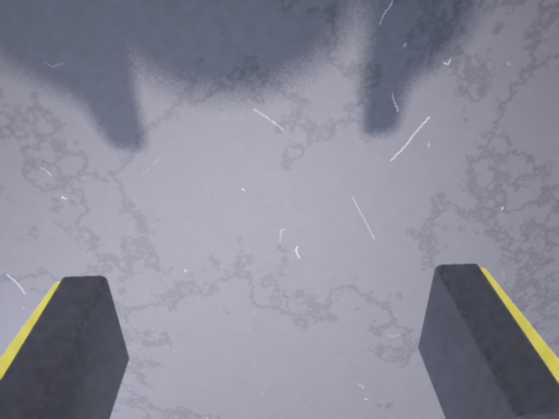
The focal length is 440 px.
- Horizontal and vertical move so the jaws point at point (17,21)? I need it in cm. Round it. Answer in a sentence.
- Move 7 cm left and 5 cm up to align with point (17,21).
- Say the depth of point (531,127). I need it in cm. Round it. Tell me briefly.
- About 14 cm from the camera.
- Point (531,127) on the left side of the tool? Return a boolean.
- false
